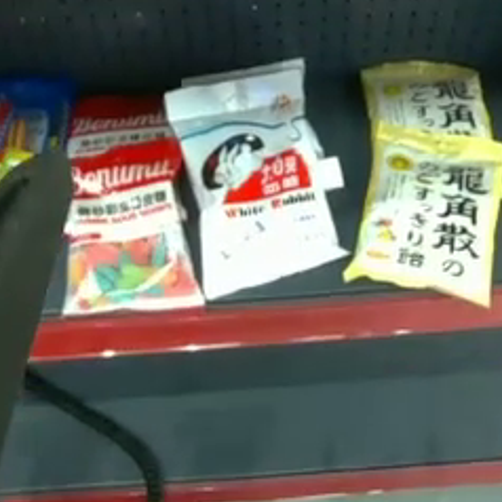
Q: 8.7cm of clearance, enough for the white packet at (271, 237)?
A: No.
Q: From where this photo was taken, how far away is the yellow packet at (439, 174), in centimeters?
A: 69.9cm.
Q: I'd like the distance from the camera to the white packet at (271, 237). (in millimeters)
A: 655mm.
